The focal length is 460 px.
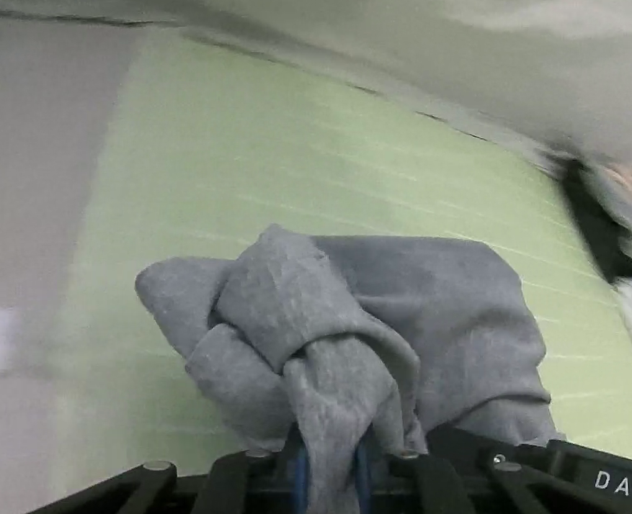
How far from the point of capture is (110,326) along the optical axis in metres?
0.248

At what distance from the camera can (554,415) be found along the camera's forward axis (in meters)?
0.390

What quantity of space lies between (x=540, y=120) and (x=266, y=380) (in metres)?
0.736

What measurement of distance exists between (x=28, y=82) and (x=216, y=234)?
0.225m

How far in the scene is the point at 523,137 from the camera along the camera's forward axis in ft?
2.398

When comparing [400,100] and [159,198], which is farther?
[400,100]

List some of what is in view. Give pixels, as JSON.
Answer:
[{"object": "folded grey knit garment", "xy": [397, 308]}]

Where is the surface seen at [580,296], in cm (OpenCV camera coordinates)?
(35.0, 4.3, 55.4)

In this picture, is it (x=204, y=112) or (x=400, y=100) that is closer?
(x=204, y=112)

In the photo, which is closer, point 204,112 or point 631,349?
point 204,112

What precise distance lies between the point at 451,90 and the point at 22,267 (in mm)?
590

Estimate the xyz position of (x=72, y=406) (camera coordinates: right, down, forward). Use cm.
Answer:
(-12.7, 7.3, 21.1)

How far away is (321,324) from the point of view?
0.428 feet

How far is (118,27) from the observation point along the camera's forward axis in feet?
1.421

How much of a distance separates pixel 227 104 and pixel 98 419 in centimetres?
31.1

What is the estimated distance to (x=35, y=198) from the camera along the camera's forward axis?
0.896ft

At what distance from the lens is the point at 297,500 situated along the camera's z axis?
0.087 m

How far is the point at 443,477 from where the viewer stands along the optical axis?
86 millimetres
